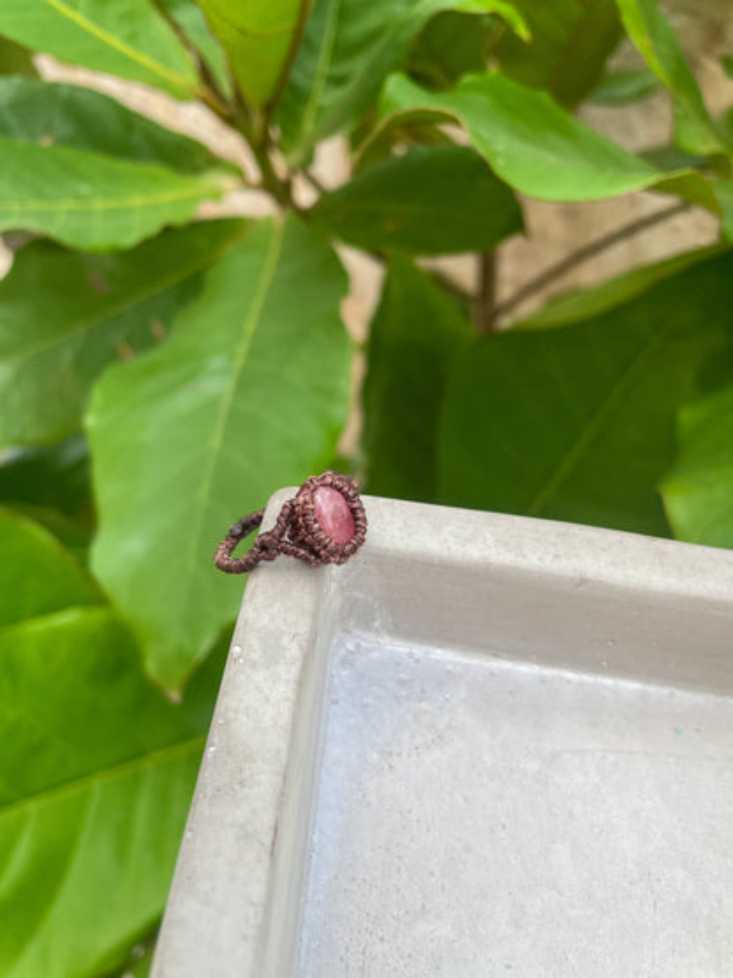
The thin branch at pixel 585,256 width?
0.6 cm

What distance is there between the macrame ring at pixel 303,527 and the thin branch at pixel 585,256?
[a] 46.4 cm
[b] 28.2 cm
b

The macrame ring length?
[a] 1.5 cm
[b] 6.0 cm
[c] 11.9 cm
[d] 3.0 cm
d

